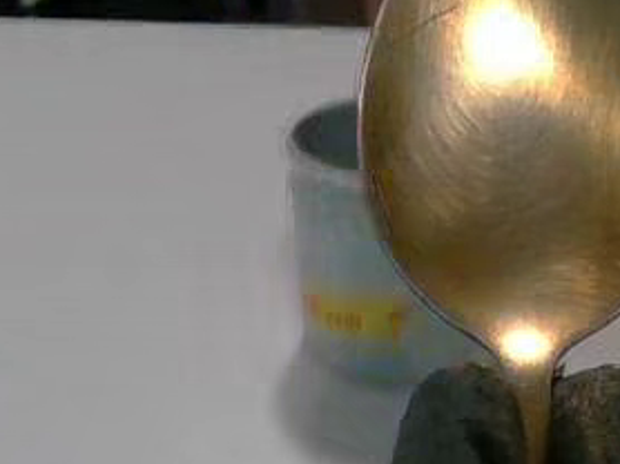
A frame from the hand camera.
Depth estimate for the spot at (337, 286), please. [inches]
About 11.4 in.
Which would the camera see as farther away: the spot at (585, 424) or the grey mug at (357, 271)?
Farther: the grey mug at (357, 271)
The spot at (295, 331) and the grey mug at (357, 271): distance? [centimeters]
Around 6.5 cm.
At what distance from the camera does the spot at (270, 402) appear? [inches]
The camera is 11.9 in from the spot at (270, 402).
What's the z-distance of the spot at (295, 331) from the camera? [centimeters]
Approximately 33.8 cm.
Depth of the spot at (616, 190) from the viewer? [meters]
The spot at (616, 190) sits about 0.113 m away.
